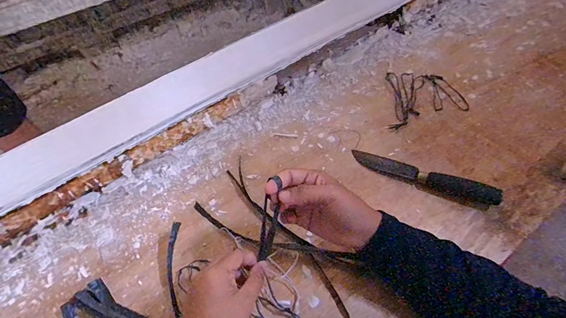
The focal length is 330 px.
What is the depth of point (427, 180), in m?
0.497
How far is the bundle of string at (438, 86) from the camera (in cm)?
62.1
